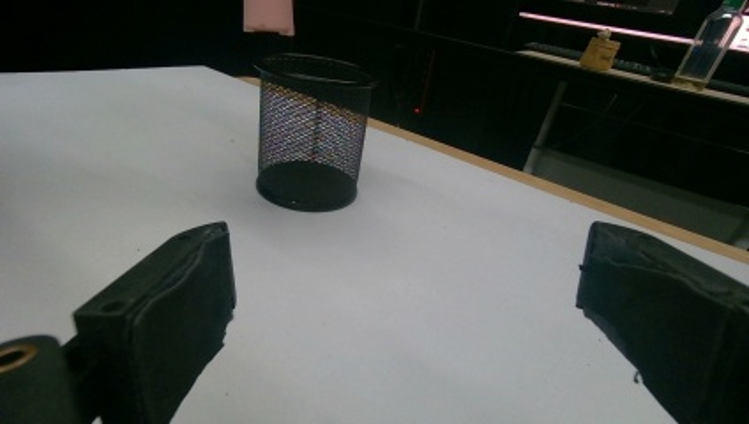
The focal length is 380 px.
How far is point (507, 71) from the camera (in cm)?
161.7
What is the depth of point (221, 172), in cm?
32.3
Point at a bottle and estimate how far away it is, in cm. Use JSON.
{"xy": [721, 25], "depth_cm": 96.9}
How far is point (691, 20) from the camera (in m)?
1.235
